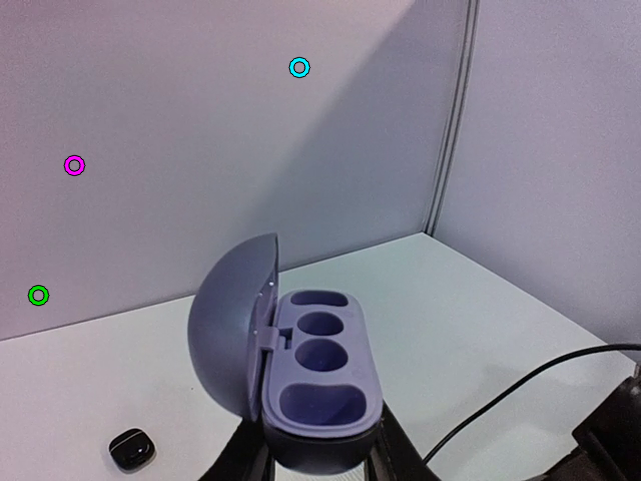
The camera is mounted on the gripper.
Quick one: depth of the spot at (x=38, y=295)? approximately 41.8 centimeters
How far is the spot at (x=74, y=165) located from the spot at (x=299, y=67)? approximately 39.7 centimeters
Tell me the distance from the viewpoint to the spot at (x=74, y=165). approximately 39.0 centimeters
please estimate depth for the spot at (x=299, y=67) approximately 54.2 centimeters
